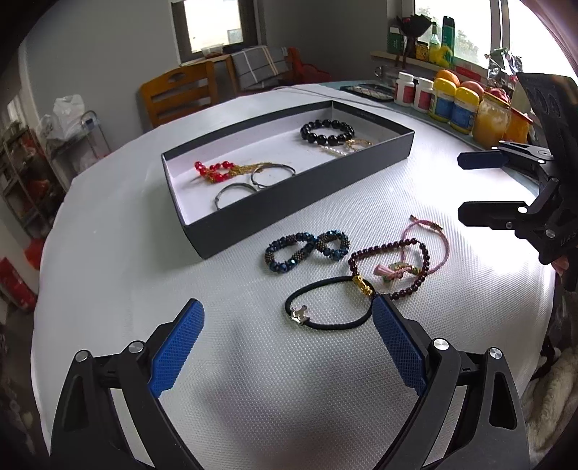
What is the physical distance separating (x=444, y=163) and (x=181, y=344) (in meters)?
0.370

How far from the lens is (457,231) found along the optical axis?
17.7 centimetres

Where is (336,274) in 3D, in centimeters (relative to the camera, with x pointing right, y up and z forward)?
(3.5, -2.6, 16.0)

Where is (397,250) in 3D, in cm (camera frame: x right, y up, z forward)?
(9.1, -0.9, 17.0)

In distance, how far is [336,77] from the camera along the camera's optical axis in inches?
40.90

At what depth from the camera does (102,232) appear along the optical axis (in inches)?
8.51

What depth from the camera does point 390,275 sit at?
145 millimetres

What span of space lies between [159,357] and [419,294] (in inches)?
6.52

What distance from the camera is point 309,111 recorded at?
0.323m

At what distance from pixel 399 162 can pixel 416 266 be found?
0.168 m

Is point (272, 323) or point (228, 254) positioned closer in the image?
point (272, 323)

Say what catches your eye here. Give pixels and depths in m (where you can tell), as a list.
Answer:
- black hair tie (325, 325)
- blue bead bracelet (307, 249)
- shallow black box (289, 189): 0.180 m
- pink cord bracelet (446, 249)
- dark red bead bracelet (389, 247)

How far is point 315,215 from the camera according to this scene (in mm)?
202

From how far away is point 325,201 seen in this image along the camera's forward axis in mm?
214

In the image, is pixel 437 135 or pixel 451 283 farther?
pixel 437 135

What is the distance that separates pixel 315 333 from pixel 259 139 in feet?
0.920

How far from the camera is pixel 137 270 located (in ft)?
0.572

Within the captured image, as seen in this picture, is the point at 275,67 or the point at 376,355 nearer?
the point at 376,355
